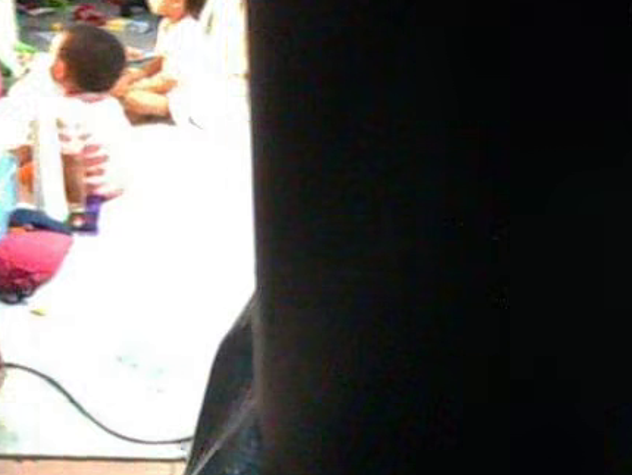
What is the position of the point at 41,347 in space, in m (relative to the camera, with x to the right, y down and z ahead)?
(-0.505, 0.201, 1.125)

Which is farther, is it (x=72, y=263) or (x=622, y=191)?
(x=72, y=263)

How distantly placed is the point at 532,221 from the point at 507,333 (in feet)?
0.04

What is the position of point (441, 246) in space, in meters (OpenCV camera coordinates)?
(0.014, 0.001, 0.065)

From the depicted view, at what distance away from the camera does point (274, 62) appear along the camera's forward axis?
0.06 meters

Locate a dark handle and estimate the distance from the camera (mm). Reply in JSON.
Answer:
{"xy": [485, 208], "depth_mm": 63}

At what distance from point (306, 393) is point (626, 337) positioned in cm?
3.6

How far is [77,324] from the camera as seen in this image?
1182mm

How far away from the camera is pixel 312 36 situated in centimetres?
6.0

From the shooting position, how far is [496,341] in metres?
0.07

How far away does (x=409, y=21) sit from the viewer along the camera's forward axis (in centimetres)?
5.8

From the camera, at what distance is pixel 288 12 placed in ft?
0.20

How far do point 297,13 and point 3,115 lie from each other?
112.1 cm

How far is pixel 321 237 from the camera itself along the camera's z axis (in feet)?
0.22

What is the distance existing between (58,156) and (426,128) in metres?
1.42

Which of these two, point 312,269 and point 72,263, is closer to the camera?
point 312,269

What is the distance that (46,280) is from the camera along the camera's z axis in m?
1.25
